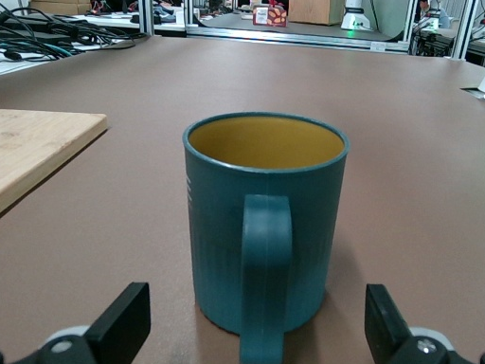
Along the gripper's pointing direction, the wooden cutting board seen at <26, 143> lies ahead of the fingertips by 17.9 cm.
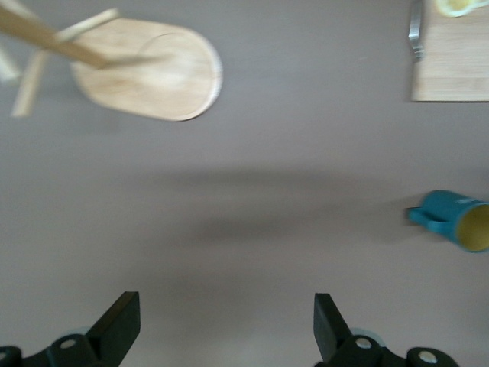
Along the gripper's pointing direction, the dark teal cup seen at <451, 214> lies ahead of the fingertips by 28.7 cm.
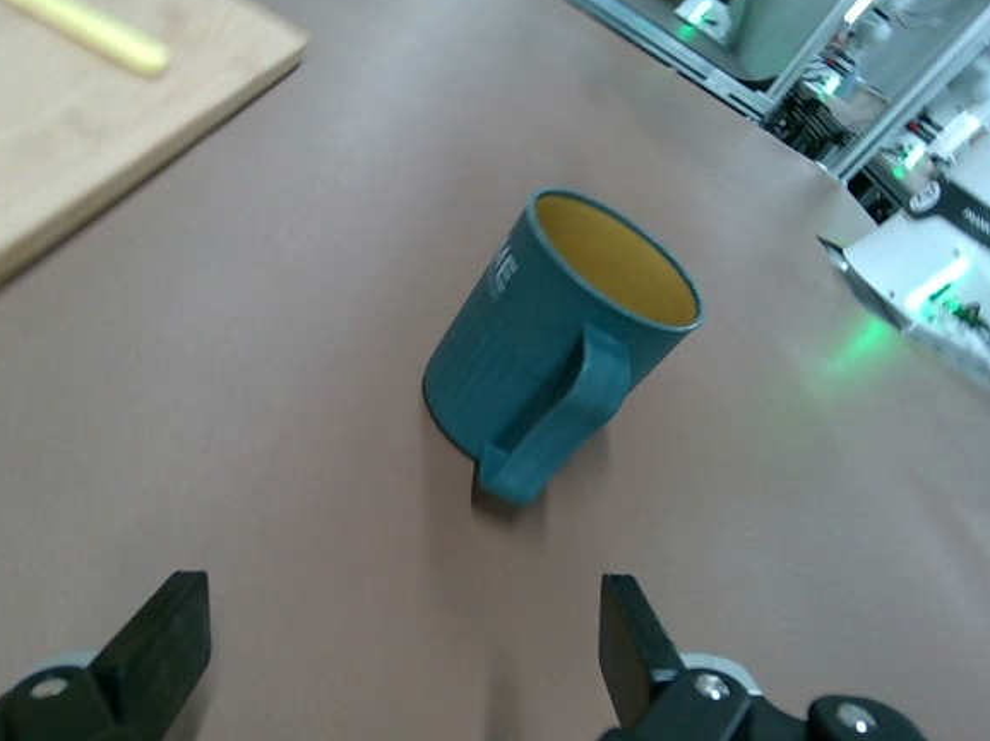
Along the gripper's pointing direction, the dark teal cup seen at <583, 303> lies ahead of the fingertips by 6.7 cm.
